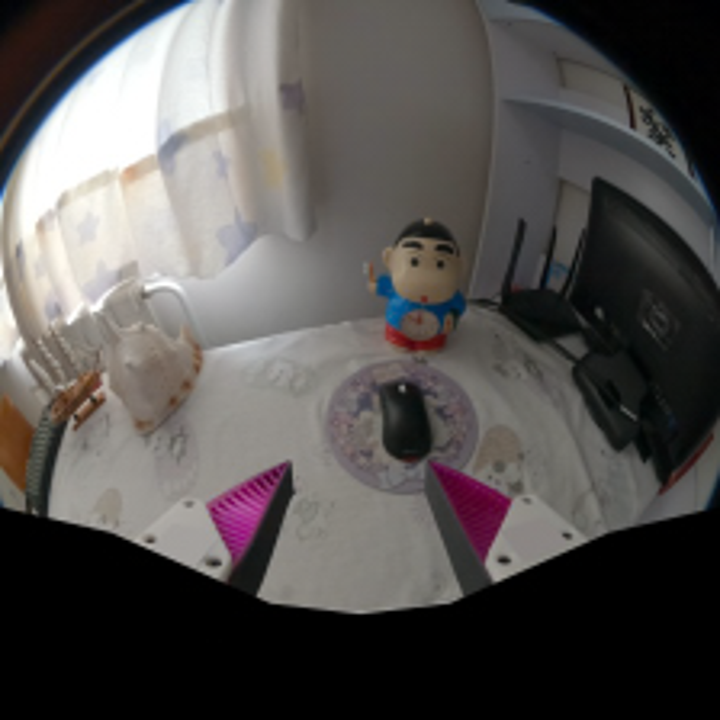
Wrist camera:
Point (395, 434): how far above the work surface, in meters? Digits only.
0.028
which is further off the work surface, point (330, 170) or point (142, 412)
point (330, 170)
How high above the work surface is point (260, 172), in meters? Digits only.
0.279
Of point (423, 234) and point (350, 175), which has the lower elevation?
point (423, 234)
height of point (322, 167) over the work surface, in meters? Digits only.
0.272
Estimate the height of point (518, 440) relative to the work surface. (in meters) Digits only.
0.000
